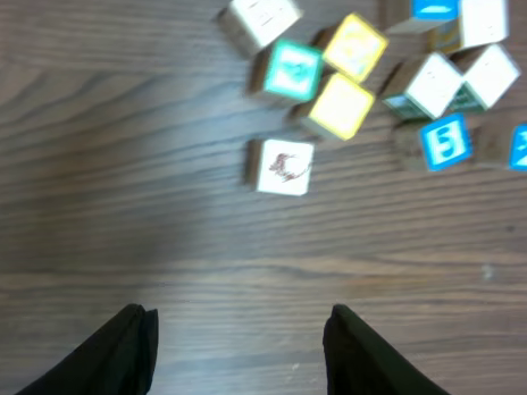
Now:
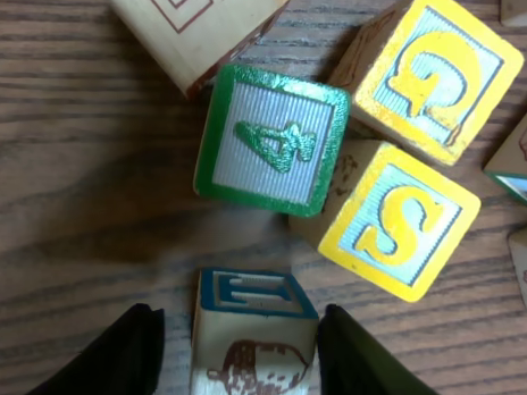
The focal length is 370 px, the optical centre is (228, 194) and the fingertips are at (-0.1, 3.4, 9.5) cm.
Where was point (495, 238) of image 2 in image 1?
[386, 131]
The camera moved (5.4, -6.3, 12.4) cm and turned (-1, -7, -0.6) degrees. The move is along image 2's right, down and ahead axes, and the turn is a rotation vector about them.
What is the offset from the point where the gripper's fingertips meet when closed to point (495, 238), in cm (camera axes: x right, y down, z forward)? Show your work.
Match in image 1: (386, 131)
Lens distortion: small
With the camera's turn undone = (386, 131) rotated by (1, 7, 0.6) degrees = (444, 122)
Shift in y = 122 - 238 = -116 px
Pixels from centre = 122 - 194 = -72 px
Depth = (focal length * move down - pixels from centre * move ahead) / shift = (370 * (-6.3) - (-72) * 12.4) / (-116) = (-2331 - (-892.8)) / (-116) = -1438.2 / (-116) = 12.4 cm
Right of the camera: about 9.1 cm
Down from the camera: about 1.5 cm
Offset = (right, down, depth) - fingertips = (9.1, 1.5, 12.4) - (-0.1, 3.4, 9.5) = (9.2, -1.9, 2.9) cm
If I closed now, would that point be between the fingertips? no
